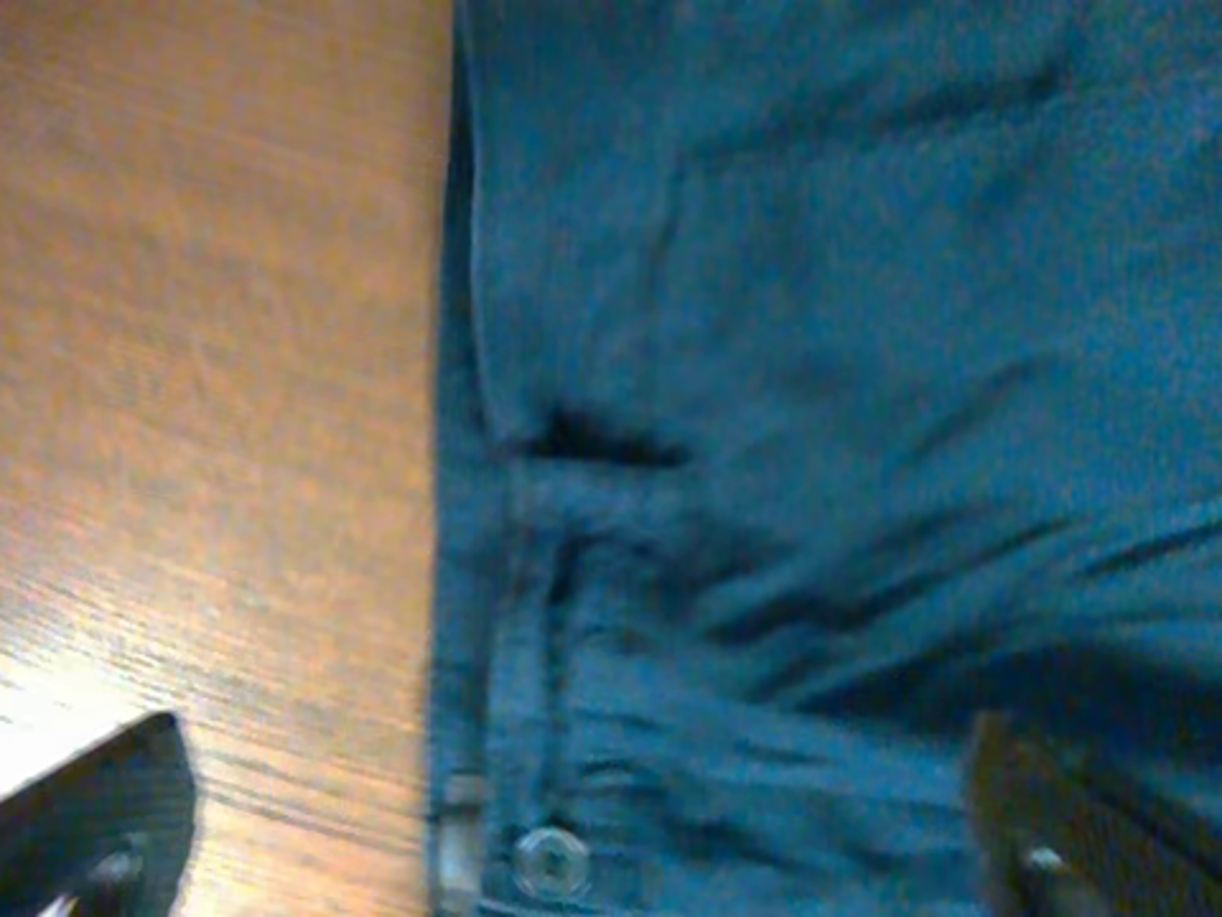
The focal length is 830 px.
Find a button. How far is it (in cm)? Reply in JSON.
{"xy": [551, 854], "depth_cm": 21.4}
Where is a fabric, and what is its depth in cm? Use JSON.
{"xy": [920, 378], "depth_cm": 19.5}
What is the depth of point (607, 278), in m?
0.193
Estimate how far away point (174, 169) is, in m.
0.191
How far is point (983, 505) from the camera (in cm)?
20.0
